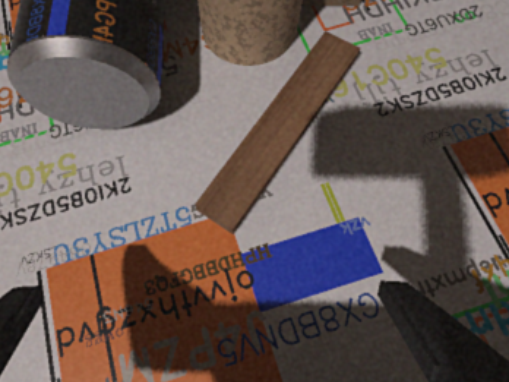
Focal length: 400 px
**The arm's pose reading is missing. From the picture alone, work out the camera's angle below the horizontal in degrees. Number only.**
69

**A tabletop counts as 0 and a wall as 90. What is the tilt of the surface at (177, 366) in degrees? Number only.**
0

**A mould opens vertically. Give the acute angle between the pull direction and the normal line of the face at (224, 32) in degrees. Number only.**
90

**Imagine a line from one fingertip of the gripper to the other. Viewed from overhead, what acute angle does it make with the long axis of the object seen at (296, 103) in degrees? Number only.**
54

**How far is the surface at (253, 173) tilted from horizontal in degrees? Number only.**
0

